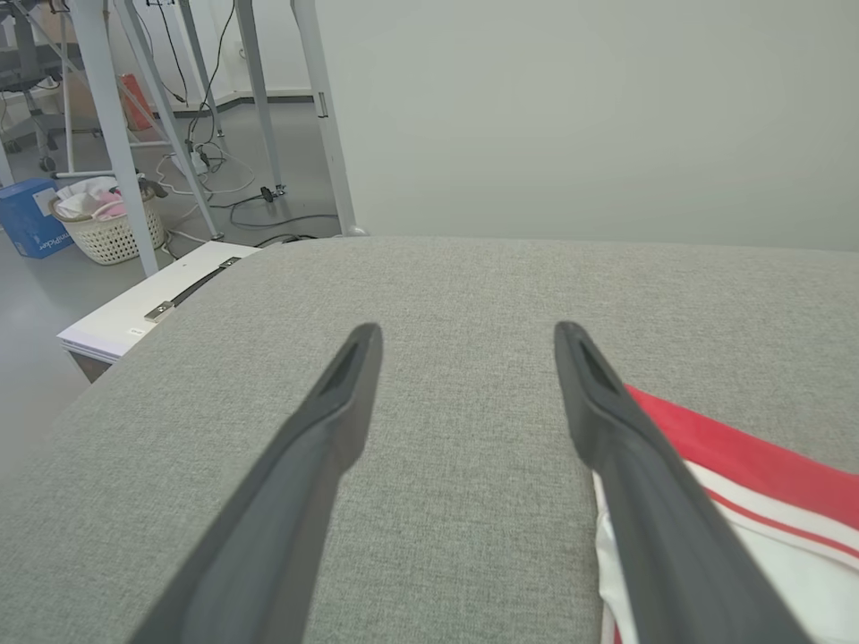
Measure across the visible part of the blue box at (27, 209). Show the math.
Physical size ≈ 22.7 cm
Endpoints: (18, 182), (43, 256)
Size in the image = √((43 − 18)² + (256 − 182)²) = 78 px
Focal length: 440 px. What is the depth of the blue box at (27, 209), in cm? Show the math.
Distance from the camera = focal length × physical size ÷ size in the image = 440 × 22.7 ÷ 78 = 128.1 cm
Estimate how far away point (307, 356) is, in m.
0.306
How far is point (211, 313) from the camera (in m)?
0.374
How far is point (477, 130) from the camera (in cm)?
60.4
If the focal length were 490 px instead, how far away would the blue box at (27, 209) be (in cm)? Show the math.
Distance from the camera = focal length × physical size ÷ size in the image = 490 × 22.7 ÷ 78 = 142.6 cm
